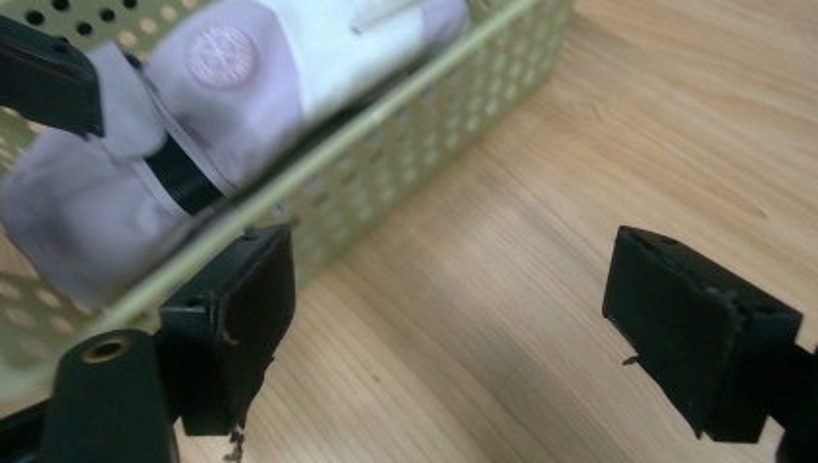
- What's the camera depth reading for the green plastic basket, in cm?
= 16.9
